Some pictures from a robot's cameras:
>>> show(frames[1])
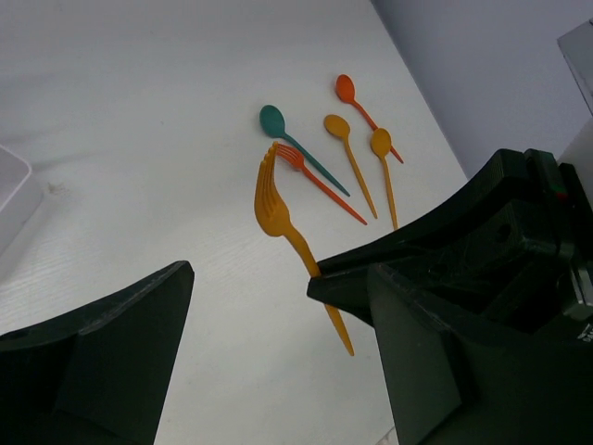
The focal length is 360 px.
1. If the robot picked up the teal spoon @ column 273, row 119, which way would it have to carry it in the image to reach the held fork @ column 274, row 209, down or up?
down
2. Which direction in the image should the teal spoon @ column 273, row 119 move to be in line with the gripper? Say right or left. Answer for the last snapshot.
right
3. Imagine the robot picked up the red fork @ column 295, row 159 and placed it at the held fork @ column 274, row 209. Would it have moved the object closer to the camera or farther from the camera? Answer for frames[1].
closer
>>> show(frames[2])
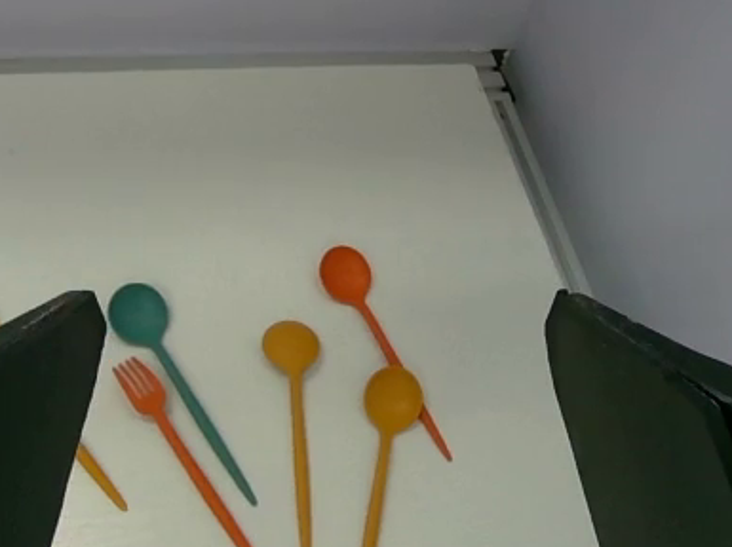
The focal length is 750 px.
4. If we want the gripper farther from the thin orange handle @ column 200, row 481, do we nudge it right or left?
right
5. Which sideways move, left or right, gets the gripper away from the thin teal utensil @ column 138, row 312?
right
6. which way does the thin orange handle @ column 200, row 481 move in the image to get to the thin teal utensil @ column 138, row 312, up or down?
up
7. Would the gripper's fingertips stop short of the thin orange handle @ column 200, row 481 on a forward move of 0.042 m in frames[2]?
yes
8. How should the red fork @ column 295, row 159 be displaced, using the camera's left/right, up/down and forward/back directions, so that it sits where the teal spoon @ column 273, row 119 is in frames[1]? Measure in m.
0.029 left / 0.057 up / 0.000 forward
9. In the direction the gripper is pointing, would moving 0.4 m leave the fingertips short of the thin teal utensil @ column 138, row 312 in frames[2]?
no
